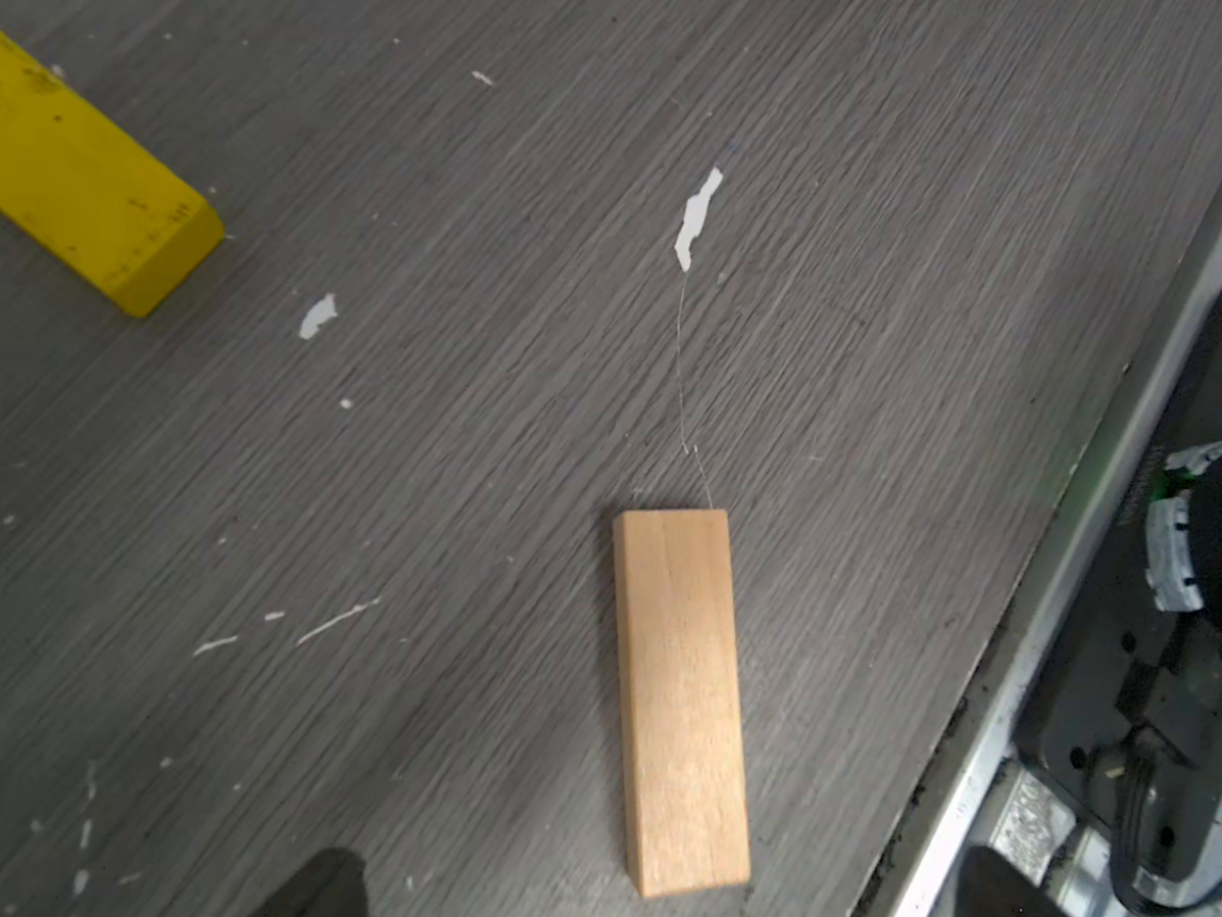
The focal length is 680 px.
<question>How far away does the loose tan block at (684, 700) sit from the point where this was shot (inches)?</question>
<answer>7.0in.</answer>
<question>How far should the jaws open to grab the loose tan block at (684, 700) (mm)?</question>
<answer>32mm.</answer>
